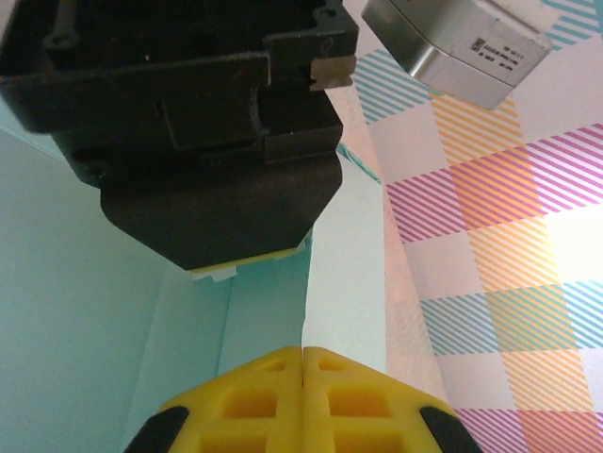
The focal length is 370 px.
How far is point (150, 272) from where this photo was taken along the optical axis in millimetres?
175

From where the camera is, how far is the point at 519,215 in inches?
17.83

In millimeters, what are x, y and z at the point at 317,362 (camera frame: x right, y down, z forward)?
(4, 30, 81)

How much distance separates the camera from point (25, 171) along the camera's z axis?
142 millimetres

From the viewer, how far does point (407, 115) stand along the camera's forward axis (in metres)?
0.486

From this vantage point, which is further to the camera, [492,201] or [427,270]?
[427,270]

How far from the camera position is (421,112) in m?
0.477

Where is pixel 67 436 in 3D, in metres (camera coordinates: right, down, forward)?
(-0.087, 0.079, 0.138)

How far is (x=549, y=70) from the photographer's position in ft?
1.332

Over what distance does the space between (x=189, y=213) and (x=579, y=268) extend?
1.652 feet

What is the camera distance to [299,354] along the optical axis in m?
0.085

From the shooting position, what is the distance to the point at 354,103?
462 millimetres

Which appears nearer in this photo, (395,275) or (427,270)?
(395,275)

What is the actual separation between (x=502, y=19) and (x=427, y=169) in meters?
0.410

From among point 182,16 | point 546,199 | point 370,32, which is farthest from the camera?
point 370,32

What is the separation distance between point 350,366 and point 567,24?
0.483m

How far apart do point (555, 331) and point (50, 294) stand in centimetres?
54.2
